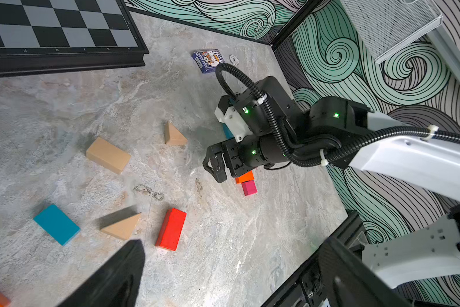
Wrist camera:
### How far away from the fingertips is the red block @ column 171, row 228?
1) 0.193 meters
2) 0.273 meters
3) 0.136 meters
2

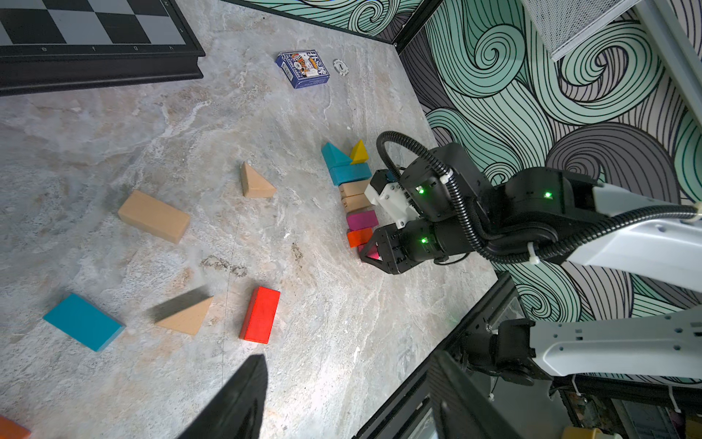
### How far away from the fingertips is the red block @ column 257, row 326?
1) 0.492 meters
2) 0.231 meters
2

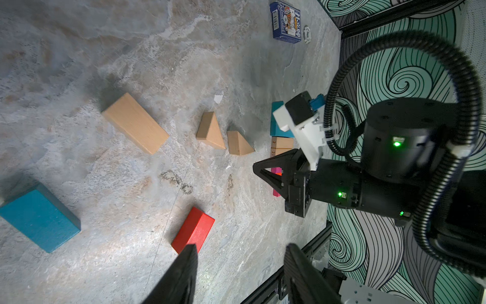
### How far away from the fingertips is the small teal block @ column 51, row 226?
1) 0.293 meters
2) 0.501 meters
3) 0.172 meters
3

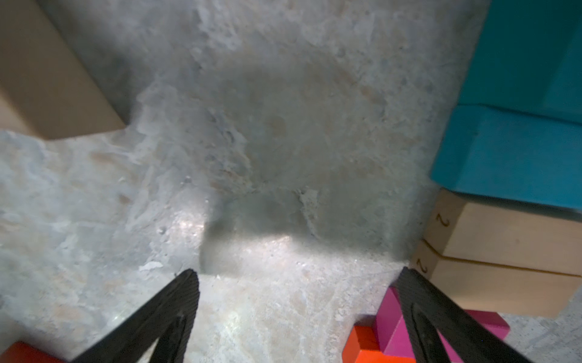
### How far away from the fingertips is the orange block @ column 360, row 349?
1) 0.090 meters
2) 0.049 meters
2

